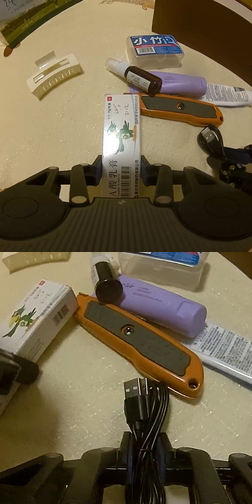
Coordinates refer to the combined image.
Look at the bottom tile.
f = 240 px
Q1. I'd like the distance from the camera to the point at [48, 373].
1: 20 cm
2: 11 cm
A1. 1

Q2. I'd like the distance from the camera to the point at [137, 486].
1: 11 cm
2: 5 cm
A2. 1

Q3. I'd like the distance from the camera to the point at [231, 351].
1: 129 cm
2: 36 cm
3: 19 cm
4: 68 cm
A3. 3

